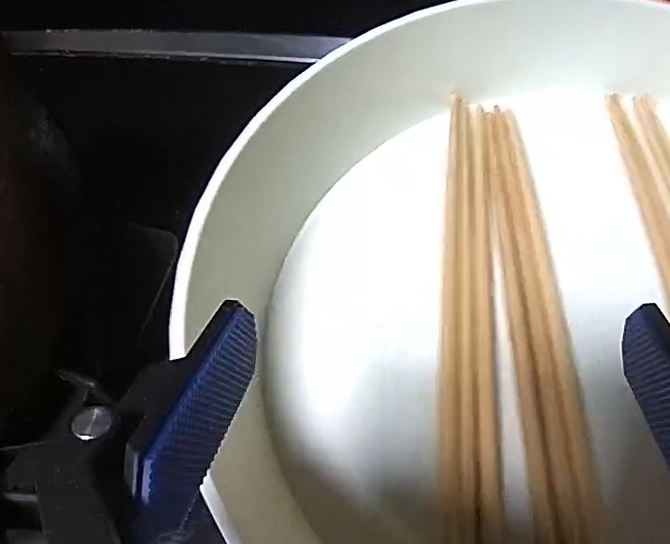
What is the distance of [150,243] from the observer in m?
0.289

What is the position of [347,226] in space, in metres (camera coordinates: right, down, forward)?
(0.005, -0.020, 0.248)

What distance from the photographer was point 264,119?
211mm

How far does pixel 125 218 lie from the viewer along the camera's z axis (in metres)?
0.307

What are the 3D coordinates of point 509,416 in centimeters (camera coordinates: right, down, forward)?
(5.9, 5.3, 19.2)

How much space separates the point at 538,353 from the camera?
19.8 centimetres

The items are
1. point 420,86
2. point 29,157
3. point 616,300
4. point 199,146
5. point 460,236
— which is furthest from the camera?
point 199,146

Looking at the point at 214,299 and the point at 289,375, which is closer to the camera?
the point at 214,299

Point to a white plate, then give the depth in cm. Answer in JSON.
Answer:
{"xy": [346, 93], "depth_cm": 23.7}

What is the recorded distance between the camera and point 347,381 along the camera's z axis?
0.698 feet

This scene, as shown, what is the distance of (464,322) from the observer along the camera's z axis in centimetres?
21.0

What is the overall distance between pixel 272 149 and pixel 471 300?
9.6 centimetres

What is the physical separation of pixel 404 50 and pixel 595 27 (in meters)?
0.095

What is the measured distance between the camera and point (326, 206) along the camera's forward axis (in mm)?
255

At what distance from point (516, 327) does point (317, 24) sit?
23.8cm

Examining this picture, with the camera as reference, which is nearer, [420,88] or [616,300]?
[616,300]

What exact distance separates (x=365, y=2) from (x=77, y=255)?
0.734ft

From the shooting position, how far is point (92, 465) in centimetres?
7.5
